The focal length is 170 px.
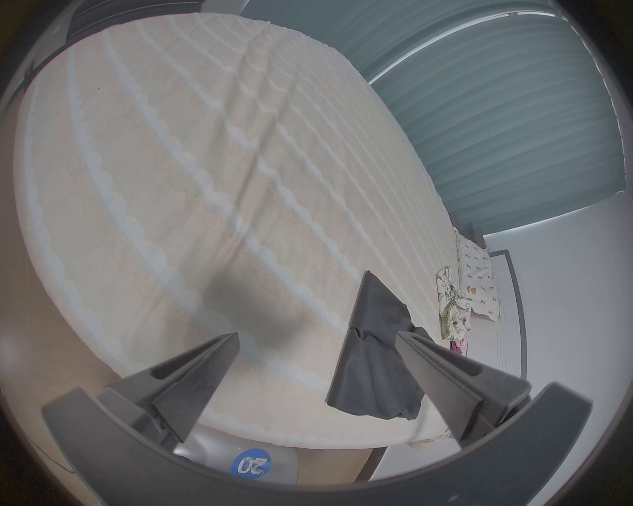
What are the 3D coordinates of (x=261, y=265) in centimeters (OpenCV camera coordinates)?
(-5.2, 1.2, 16.1)

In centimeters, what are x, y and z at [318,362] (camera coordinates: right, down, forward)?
(0.4, 12.4, 17.5)

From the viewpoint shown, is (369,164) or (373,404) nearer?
(373,404)

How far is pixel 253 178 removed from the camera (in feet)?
0.565

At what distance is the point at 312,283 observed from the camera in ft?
0.643

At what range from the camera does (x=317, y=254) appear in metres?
0.211

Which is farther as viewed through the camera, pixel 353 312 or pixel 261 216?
pixel 353 312

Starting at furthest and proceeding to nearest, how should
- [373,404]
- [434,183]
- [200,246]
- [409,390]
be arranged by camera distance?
[434,183] > [409,390] > [373,404] > [200,246]

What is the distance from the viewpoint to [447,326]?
483 millimetres

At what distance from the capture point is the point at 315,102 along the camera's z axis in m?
0.293

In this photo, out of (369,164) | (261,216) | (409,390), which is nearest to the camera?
(261,216)

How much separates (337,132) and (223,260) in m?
0.340

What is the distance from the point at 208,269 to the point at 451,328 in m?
0.723

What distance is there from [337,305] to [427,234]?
53.9cm

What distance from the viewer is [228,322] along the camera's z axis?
0.129m

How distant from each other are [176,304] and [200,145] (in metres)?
0.155

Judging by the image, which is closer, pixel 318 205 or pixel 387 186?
pixel 318 205

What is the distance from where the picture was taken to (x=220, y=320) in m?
0.125

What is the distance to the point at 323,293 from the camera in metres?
0.204

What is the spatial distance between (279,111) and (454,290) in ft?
2.805

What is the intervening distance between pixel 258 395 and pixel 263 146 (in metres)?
0.275

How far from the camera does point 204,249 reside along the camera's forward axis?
5.10 inches

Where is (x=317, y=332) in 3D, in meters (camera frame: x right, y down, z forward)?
(0.003, 0.091, 0.185)
